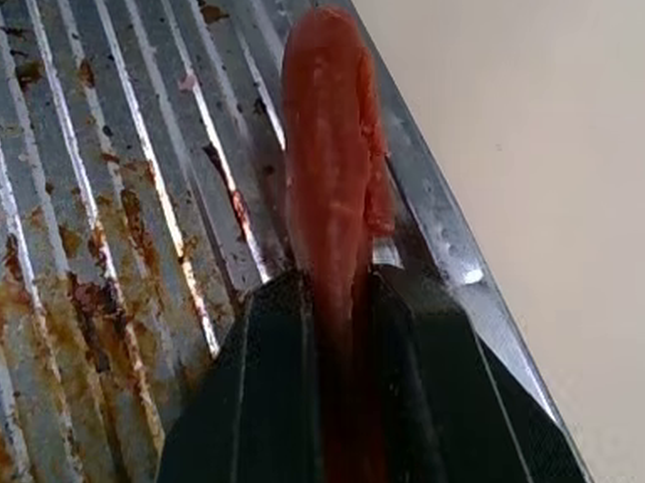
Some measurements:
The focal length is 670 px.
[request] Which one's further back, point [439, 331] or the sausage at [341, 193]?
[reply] the sausage at [341, 193]
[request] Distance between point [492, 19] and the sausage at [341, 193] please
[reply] 8.8cm
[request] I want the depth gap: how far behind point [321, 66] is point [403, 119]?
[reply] 2.8cm
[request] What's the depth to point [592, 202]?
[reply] 14.6cm
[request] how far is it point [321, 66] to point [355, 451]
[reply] 6.1cm
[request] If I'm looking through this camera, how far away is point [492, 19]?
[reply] 16.2cm
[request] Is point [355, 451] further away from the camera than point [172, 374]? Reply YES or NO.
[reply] NO
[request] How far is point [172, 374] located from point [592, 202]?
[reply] 9.6cm
